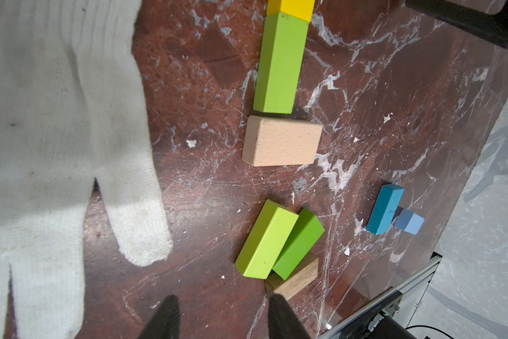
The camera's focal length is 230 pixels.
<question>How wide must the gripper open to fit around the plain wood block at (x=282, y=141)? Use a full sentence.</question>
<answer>The true width of the plain wood block at (x=282, y=141) is 30 mm.</answer>
